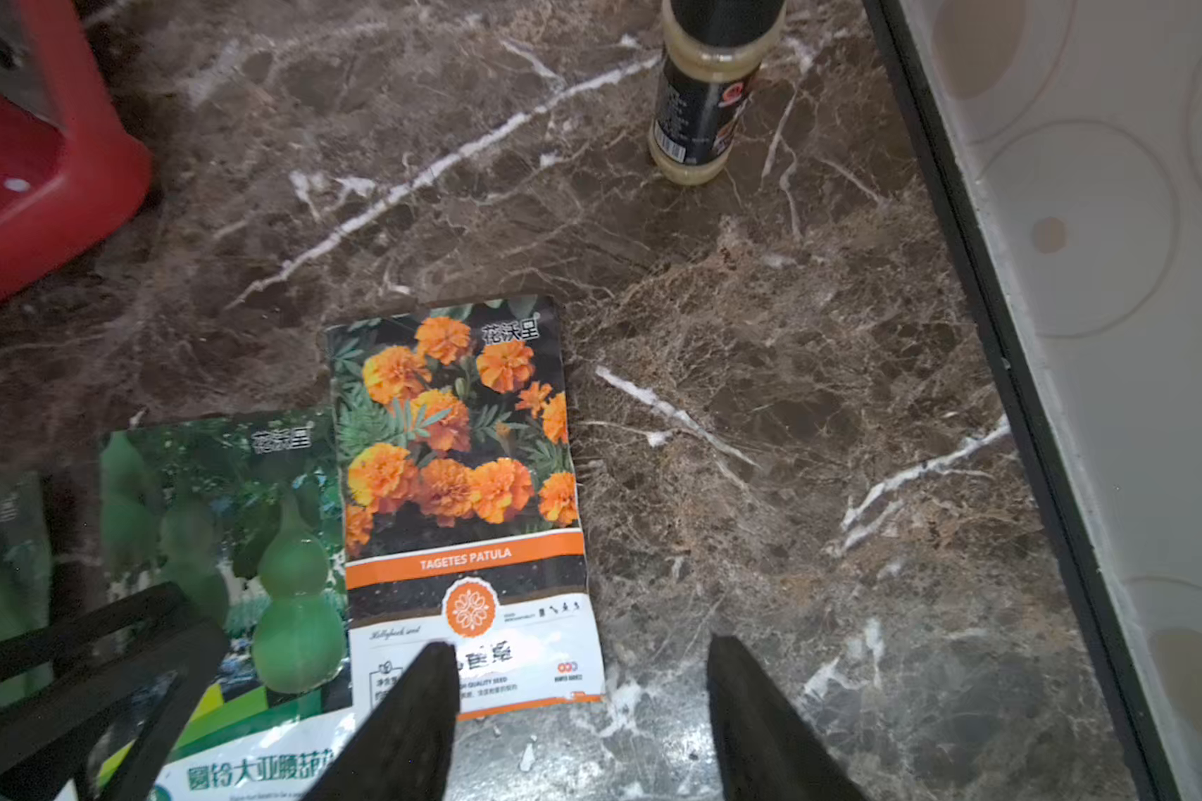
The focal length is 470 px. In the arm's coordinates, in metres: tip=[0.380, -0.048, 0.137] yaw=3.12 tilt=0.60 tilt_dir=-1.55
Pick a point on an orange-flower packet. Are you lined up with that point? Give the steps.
Orange-flower packet: pixel (464, 451)
Going straight down, the gripper lands at: (589, 554)
Offset right in the image ~ -0.059 m
Offset up in the image ~ 0.043 m
Image right, in the arm's axes = (cos(yaw), sin(yaw)) = (cos(3.12), sin(3.12)) = (-1.000, 0.022)
Image up, in the arm's axes = (-sin(yaw), cos(yaw)) = (-0.022, -1.000)
Move = offset right * image right + offset up * image up = -0.059 * (-1.000, 0.022) + 0.043 * (-0.022, -1.000) = (0.058, -0.044) m
Goal = tip + move = (0.380, -0.048) + (0.058, -0.044) = (0.438, -0.092) m
Distance to move = sqrt(0.058**2 + (-0.044)**2) = 0.073 m
Lined up (within 0.02 m)? 0.073 >= 0.02, so no
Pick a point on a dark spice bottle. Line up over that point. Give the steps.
Dark spice bottle: pixel (708, 85)
Going straight down, the gripper lands at: (589, 554)
Offset right in the image ~ 0.042 m
Offset up in the image ~ 0.163 m
Image right, in the arm's axes = (cos(yaw), sin(yaw)) = (cos(3.12), sin(3.12)) = (-1.000, 0.022)
Image up, in the arm's axes = (-sin(yaw), cos(yaw)) = (-0.022, -1.000)
Move = offset right * image right + offset up * image up = 0.042 * (-1.000, 0.022) + 0.163 * (-0.022, -1.000) = (-0.046, -0.162) m
Goal = tip + move = (0.380, -0.048) + (-0.046, -0.162) = (0.334, -0.210) m
Distance to move = sqrt((-0.046)**2 + (-0.162)**2) = 0.168 m
Already lined up (within 0.02 m)? 0.168 >= 0.02, so no
